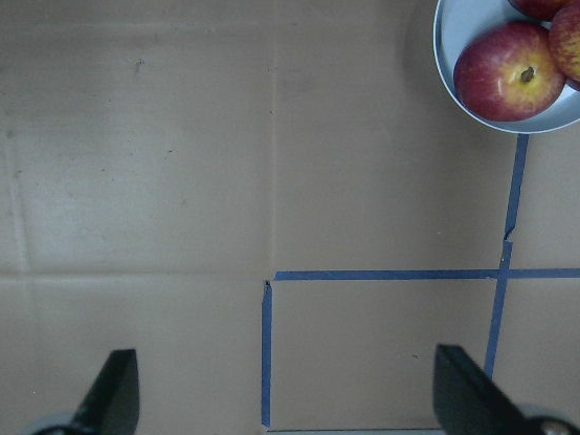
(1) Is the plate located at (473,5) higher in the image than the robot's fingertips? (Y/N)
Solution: Y.
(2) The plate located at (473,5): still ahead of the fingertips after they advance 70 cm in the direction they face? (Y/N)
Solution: N
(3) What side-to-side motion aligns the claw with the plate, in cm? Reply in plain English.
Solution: The left-right offset of the plate with respect to the end effector is 18.0 cm right.
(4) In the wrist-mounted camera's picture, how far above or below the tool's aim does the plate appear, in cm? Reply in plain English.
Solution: On the wrist cam picture, the plate is away from where the fingers aim, vertically, by 18.4 cm up.
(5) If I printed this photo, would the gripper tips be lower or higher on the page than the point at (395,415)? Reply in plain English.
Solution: The gripper tips are higher in the photo.
